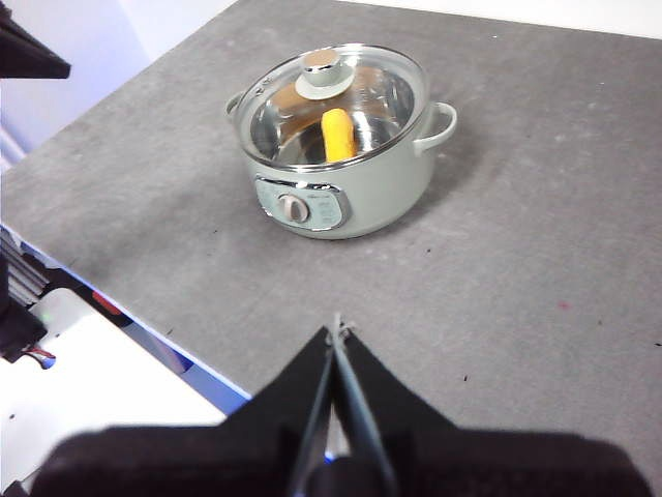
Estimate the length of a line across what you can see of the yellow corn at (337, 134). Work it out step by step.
Real size ≈ 4.0 cm
Opposite edges: (322, 137), (353, 132)
Apparent size = √((353 − 322)² + (137 − 132)²) = 31 px
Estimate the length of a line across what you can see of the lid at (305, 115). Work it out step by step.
Real size ≈ 22.9 cm
Opposite edges: (239, 138), (424, 76)
Apparent size = √((424 − 239)² + (138 − 76)²) = 195 px
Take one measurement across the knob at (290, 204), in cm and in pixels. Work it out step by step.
Real size ≈ 3.9 cm
Opposite edges: (281, 195), (305, 220)
Apparent size = √((305 − 281)² + (220 − 195)²) = 35 px
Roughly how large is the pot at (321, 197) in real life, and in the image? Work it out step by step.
Real size ≈ 23.6 cm
Opposite edges: (250, 175), (443, 103)
Apparent size = √((443 − 250)² + (175 − 103)²) = 206 px
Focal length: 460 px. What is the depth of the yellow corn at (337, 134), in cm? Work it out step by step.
Depth = focal length × real size / apparent size = 460 × 4.0 / 31 = 59.4 cm
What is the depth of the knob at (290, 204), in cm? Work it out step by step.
Depth = focal length × real size / apparent size = 460 × 3.9 / 35 = 51.3 cm
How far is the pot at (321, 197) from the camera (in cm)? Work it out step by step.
Depth = focal length × real size / apparent size = 460 × 23.6 / 206 = 52.7 cm
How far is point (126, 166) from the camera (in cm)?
78.3
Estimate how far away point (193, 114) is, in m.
0.842
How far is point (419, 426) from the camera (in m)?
0.080
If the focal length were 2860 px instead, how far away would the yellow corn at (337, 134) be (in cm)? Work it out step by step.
Depth = focal length × real size / apparent size = 2860 × 4.0 / 31 = 369.0 cm
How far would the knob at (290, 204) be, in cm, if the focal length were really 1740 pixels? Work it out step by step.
Depth = focal length × real size / apparent size = 1740 × 3.9 / 35 = 193.9 cm
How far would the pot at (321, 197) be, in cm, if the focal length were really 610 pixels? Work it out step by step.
Depth = focal length × real size / apparent size = 610 × 23.6 / 206 = 69.9 cm
